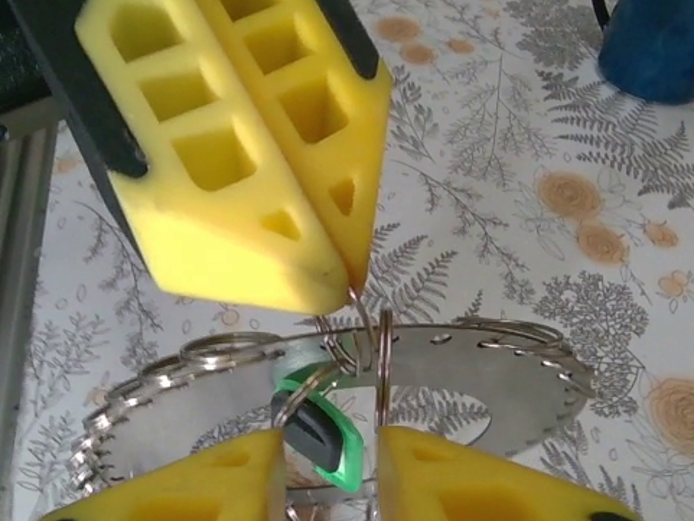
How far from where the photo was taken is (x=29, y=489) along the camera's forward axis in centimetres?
23.6

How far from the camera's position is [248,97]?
8.9 centimetres

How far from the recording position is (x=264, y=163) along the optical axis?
0.087 metres

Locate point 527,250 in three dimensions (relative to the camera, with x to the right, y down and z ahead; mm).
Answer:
(104, -6, 331)

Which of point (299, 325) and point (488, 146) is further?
point (488, 146)

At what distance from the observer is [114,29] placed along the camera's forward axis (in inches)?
3.36

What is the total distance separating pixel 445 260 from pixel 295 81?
24.1 cm

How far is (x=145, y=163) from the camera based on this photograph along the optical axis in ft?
0.269

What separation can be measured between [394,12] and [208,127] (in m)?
0.460

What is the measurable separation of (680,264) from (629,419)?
110 mm

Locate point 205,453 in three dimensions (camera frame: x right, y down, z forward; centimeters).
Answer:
(-2.0, 2.8, 8.1)

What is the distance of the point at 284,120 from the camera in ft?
0.298

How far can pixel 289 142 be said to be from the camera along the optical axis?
0.297 feet

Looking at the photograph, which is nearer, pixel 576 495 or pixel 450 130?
pixel 576 495

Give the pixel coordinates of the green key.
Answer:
(334,449)

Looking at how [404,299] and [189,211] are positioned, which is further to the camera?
[404,299]

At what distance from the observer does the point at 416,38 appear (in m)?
0.468

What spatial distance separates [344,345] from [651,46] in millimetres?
389

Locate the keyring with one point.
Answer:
(381,354)
